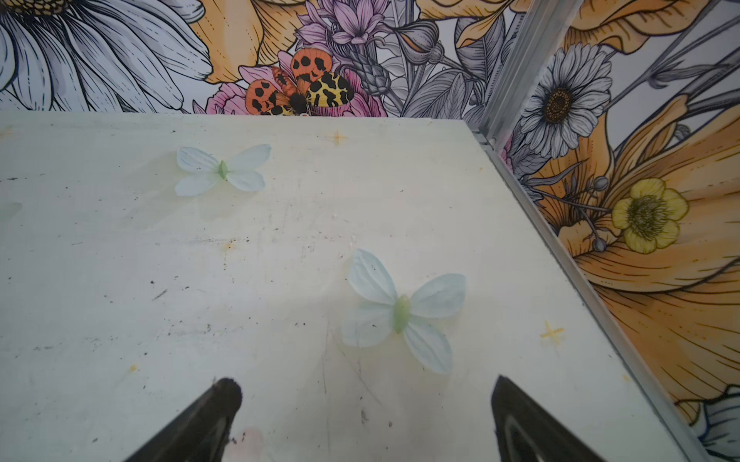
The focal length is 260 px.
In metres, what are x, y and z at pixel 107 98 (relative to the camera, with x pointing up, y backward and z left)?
(0.176, -0.336, 0.332)

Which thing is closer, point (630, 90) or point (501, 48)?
point (630, 90)

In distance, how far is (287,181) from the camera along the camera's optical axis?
0.278 m

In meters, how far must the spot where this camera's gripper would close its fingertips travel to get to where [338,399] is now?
0.086

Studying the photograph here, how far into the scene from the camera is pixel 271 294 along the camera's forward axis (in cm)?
20.4

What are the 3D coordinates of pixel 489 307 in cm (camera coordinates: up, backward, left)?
(-5.1, -21.3, -10.3)

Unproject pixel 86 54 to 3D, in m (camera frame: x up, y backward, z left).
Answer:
(0.204, -0.300, 0.320)

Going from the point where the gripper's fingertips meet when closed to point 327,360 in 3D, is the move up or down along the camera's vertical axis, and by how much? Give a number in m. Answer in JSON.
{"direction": "down", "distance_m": 0.026}

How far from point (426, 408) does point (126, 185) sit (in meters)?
0.330

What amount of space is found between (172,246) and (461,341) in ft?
0.814

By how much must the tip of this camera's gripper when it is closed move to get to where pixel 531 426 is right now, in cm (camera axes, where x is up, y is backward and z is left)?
(0.4, 2.4, -4.7)

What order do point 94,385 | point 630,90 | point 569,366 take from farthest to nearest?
point 630,90 → point 569,366 → point 94,385

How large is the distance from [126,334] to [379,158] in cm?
27.5

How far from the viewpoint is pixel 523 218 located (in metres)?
0.276

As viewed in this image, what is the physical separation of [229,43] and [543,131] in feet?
1.330

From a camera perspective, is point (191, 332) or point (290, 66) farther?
point (290, 66)

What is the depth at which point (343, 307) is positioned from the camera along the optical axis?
0.665ft

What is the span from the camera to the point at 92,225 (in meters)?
0.229

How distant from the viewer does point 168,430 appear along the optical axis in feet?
0.224

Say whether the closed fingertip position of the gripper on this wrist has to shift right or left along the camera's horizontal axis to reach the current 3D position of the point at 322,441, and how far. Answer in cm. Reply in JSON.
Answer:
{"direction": "left", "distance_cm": 2.3}

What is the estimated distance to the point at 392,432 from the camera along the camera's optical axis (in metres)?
0.159

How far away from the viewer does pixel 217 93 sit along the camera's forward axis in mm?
346

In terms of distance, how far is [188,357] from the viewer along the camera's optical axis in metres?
0.174

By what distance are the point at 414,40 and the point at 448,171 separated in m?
0.164

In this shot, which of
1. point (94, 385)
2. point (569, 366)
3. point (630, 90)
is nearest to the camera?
point (94, 385)

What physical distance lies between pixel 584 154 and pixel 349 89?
0.975 ft
